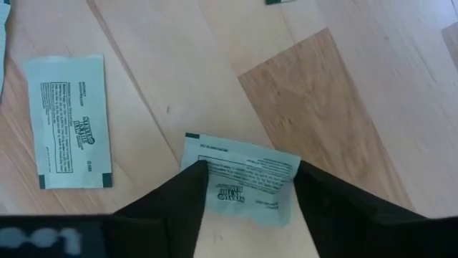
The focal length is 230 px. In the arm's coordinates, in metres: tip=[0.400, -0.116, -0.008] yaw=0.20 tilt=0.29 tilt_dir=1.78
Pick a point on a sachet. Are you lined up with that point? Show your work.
Sachet: at (287, 172)
Where the gripper would land: (251, 171)
Gap right in the picture ≈ 0.015 m
Gap up in the picture ≈ 0.001 m
Picture right, in the arm's axes = (cos(yaw), sin(yaw)) = (cos(0.20), sin(0.20)) = (0.980, 0.199)
Picture up, in the arm's axes = (-sin(yaw), cos(yaw)) = (-0.199, 0.980)
Move = gap right · picture right + gap up · picture up = 0.015 · (0.980, 0.199) + 0.001 · (-0.199, 0.980) = (0.015, 0.004) m
Target = tip + move = (0.400, -0.116) + (0.015, 0.004) = (0.415, -0.112) m
Length of the move = √(0.015² + 0.004²) = 0.016 m
Lined up (within 0.02 m)? 0.016 < 0.02, so yes
